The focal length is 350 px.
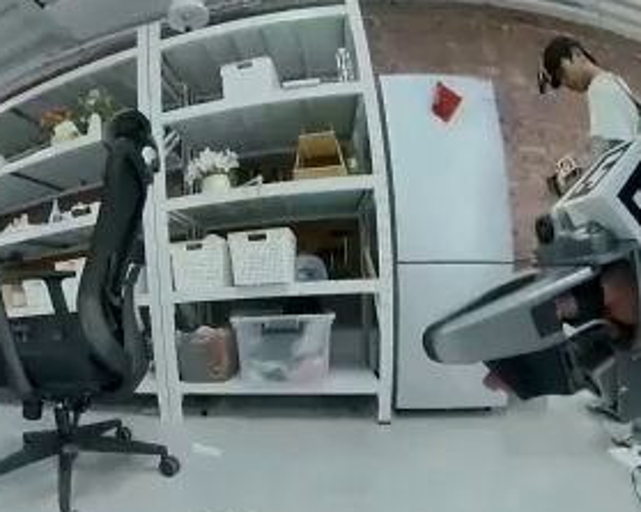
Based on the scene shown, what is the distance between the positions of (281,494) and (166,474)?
38.9cm

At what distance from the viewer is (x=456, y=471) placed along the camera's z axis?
98.0 cm

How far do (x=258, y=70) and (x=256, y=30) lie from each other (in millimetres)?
203

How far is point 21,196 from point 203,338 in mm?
1848

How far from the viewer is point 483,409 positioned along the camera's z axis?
1563mm

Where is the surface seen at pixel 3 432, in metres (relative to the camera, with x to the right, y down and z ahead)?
(-1.465, 0.768, 1.028)

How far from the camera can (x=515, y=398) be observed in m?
1.717

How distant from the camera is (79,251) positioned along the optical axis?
6.324 ft

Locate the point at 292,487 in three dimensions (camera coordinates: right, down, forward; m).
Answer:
(-0.050, 0.666, 0.863)

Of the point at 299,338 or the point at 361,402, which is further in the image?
the point at 361,402

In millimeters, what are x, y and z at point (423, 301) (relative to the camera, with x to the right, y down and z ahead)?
(445, 184, 1515)

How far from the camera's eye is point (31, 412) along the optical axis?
0.747m

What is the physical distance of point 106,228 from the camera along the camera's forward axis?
76.1 centimetres

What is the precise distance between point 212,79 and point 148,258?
3.947 feet

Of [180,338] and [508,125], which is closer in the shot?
[180,338]

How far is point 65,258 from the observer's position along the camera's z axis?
192.4 centimetres

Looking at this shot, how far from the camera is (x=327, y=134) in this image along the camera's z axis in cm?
158.4

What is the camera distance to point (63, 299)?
42.54 inches

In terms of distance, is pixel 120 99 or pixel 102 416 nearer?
pixel 102 416

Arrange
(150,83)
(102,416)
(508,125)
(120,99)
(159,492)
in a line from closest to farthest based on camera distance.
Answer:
(159,492)
(102,416)
(150,83)
(120,99)
(508,125)

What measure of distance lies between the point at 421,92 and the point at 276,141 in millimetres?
802

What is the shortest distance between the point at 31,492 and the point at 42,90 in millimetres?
2053

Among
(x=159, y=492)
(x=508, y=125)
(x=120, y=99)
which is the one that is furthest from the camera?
(x=508, y=125)
